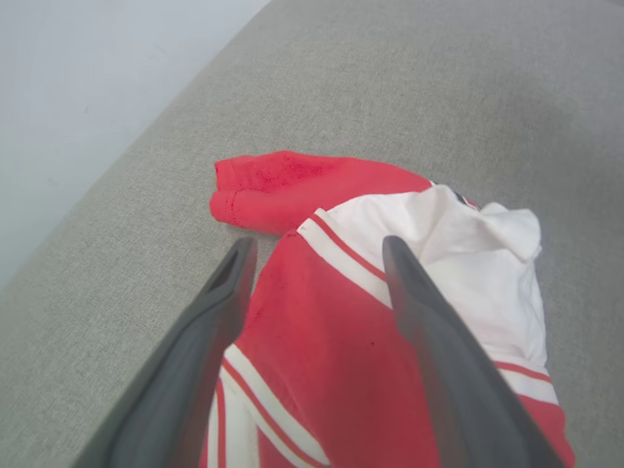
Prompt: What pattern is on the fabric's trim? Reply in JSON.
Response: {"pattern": "stripes", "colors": ["red", "white"]}

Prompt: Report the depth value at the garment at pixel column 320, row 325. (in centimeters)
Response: 14.0

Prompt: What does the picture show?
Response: A gripper's two dark fingers are over a rumpled red and white garment on a grey surface.

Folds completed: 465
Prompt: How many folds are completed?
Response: 465 folds

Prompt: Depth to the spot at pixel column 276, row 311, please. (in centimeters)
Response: 14.7

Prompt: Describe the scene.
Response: A crumpled red and white garment lies on a plain grey surface. Two dark, blurry gripper fingers reach in from the bottom of the view, over the fabric. A paler area fills the upper left corner.

